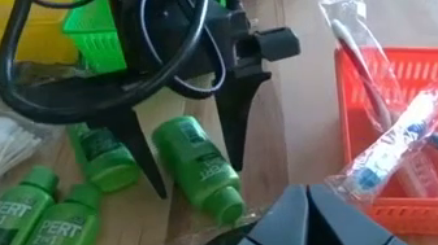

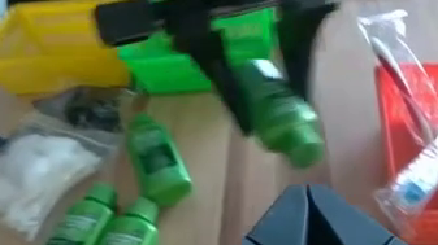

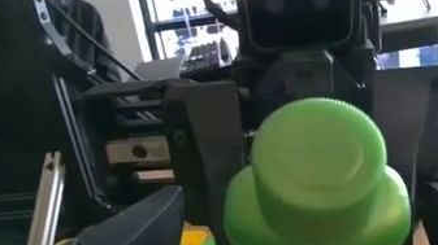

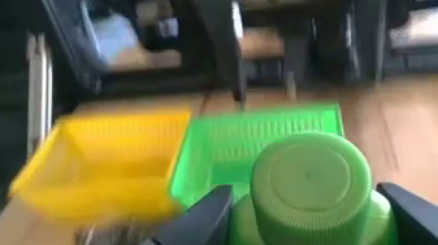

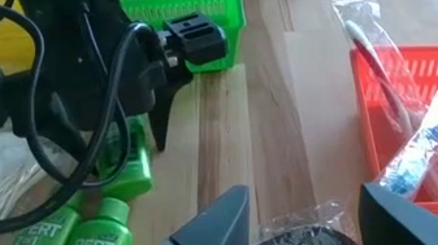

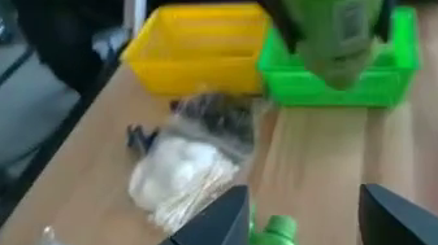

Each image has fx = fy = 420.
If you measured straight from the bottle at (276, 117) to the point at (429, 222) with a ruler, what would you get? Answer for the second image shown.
approx. 11.2 cm
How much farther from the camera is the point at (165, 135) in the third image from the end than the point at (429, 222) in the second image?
22.9 cm
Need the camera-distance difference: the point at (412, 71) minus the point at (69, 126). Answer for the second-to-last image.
approx. 4.3 cm
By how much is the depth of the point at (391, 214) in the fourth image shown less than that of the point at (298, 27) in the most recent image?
8.2 cm
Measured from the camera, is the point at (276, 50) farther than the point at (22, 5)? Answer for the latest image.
no
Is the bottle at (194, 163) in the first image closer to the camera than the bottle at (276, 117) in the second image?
no
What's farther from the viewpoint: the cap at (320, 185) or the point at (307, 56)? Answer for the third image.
the point at (307, 56)
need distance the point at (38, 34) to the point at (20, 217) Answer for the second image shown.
approx. 26.7 cm
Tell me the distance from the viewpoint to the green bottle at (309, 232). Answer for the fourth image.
approx. 6.4 cm
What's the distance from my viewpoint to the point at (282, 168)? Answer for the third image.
approx. 6.8 cm
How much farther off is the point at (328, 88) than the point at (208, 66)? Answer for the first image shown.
approx. 13.1 cm
